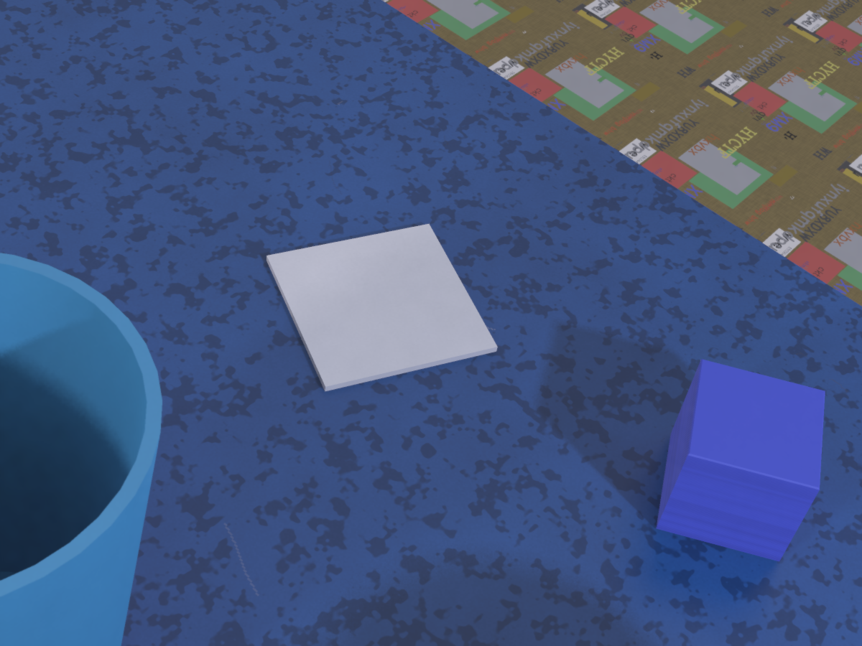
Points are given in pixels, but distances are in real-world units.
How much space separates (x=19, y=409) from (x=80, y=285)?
0.045m

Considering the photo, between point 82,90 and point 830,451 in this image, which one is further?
point 82,90

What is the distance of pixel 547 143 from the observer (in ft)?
1.669

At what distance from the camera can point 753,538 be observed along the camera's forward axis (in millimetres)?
394

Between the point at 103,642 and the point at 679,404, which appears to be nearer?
the point at 103,642

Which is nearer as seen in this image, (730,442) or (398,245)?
(730,442)

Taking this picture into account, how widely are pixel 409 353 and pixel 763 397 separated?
10.7 cm

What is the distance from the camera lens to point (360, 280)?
44.9 centimetres

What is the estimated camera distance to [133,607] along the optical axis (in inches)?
14.33

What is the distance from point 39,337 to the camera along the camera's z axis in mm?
308

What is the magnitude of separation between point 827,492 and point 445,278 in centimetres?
13.5

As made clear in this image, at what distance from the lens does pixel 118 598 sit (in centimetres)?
29.2

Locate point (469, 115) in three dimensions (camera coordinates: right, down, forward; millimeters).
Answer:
(14, -75, 514)

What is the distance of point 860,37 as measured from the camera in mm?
1938

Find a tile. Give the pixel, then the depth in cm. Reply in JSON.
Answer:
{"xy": [379, 306], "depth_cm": 44.2}

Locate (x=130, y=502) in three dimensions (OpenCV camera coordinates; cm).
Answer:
(-5.6, 3.3, 26.2)

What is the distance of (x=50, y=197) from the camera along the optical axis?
1.508 feet

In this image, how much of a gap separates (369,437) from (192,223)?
0.101 m
